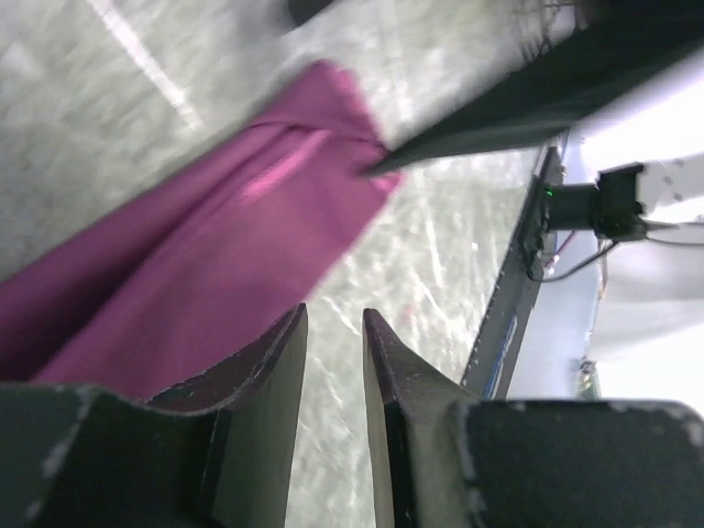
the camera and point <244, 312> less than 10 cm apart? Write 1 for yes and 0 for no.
0
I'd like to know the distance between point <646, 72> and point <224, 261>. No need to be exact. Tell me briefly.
Between point <646, 72> and point <224, 261>, the distance is 15 cm.
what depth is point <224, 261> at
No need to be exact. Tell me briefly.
Point <224, 261> appears at a camera distance of 18 cm.
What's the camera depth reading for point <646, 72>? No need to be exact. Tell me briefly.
Seen from the camera, point <646, 72> lies at a depth of 9 cm.
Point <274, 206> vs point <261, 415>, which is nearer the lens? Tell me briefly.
For point <274, 206> versus point <261, 415>, closer to the camera is point <261, 415>.
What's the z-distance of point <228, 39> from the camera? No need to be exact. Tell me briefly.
Point <228, 39> has a depth from the camera of 20 cm.
